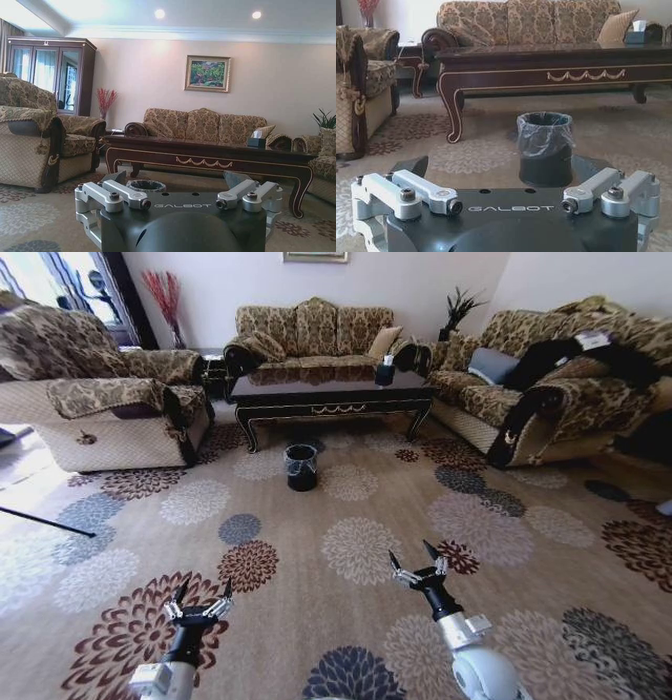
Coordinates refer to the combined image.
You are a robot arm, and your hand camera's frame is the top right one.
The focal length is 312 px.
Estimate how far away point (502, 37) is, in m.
3.424
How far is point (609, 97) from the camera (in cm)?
281.2
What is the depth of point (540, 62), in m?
1.731
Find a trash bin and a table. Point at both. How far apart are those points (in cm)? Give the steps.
Trash bin: pixel (546, 138), depth ≈ 121.0 cm
Table: pixel (578, 65), depth ≈ 175.2 cm
Difference across the image ≈ 43.3 cm
Depth difference = 175.2 - 121.0 = 54.2 cm
Straight-line distance = √(difference across the image² + depth difference²) = √(43.3² + 54.2²) = 69.4 cm
